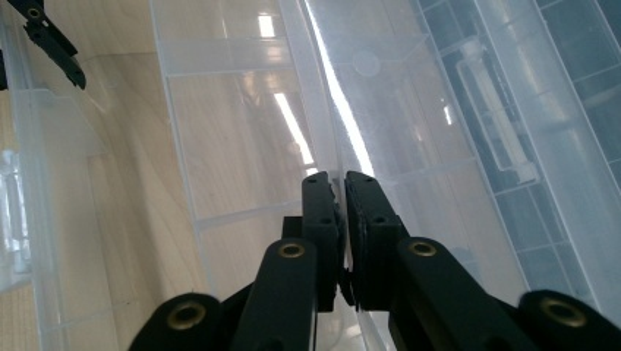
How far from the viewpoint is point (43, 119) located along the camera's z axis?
0.179 m

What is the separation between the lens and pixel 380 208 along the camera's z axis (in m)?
0.084

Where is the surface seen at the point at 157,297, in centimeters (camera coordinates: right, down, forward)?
(-11.9, 9.5, 24.6)

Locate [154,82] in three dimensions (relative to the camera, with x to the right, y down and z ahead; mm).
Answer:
(-143, -86, 292)

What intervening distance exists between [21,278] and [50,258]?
0.075 ft

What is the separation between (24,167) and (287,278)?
17.3cm

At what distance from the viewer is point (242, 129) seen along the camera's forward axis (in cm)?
30.5

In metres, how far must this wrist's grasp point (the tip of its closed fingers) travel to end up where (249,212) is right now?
0.187

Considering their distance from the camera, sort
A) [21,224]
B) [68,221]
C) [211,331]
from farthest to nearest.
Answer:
[68,221], [21,224], [211,331]

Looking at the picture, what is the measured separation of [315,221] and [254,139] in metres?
0.236

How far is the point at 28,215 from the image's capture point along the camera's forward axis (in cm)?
15.5

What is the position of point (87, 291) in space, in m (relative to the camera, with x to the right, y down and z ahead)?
(-0.164, 0.086, 0.233)

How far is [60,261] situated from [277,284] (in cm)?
25.0

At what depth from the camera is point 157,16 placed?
31.1cm

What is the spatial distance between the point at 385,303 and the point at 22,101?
0.675 ft

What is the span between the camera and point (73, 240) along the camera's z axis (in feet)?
0.785

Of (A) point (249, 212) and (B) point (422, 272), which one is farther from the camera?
(A) point (249, 212)

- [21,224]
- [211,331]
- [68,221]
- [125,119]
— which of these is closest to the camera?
[211,331]

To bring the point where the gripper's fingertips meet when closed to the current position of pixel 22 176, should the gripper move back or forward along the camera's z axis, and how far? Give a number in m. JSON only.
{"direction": "forward", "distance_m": 0.046}

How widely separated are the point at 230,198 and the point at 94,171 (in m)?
0.110

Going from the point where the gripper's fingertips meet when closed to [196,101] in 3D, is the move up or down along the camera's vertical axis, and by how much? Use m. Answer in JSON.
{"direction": "up", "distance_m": 0.076}

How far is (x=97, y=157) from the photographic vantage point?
26.0 centimetres

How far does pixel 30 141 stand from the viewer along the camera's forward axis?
0.167m

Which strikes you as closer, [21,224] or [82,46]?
[21,224]

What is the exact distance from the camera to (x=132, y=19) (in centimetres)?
30.2

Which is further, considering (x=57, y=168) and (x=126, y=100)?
(x=126, y=100)

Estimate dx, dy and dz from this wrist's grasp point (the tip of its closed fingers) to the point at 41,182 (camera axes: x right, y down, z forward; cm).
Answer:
(-15.0, -0.3, 5.4)
